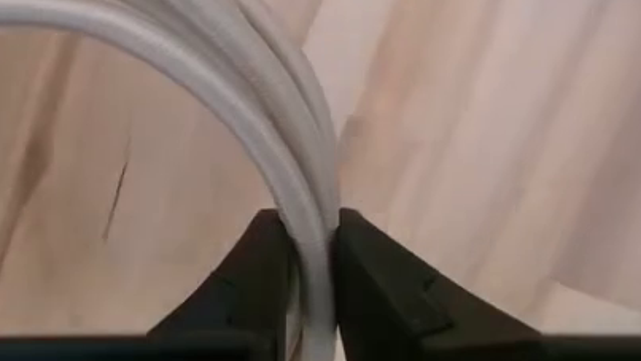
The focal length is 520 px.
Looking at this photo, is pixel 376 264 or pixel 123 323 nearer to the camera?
pixel 376 264

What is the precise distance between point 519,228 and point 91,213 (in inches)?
5.80

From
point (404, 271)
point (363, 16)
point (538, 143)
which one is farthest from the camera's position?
point (538, 143)

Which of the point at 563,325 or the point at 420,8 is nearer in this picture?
the point at 420,8

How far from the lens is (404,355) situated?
2.58 inches

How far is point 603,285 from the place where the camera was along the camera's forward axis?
0.671 ft

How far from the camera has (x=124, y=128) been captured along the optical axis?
15.6 centimetres

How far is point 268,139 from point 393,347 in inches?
1.52

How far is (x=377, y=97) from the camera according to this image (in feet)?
0.562

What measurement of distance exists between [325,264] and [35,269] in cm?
11.4

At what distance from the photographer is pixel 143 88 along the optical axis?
0.155 m

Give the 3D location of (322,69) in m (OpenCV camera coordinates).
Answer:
(0.000, -0.036, 0.165)

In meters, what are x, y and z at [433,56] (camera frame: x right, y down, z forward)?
(0.037, -0.041, 0.172)

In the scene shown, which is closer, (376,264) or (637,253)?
(376,264)

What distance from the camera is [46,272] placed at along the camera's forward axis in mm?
160

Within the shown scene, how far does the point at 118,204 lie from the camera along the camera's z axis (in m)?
0.161

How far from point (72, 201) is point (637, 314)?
0.209m

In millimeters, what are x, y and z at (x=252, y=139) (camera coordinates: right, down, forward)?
(-12, -7, 86)

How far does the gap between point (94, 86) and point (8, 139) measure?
31mm

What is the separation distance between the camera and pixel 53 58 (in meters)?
0.147

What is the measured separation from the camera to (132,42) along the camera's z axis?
0.077 m

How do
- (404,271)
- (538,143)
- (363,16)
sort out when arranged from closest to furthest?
(404,271), (363,16), (538,143)

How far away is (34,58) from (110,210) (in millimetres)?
53
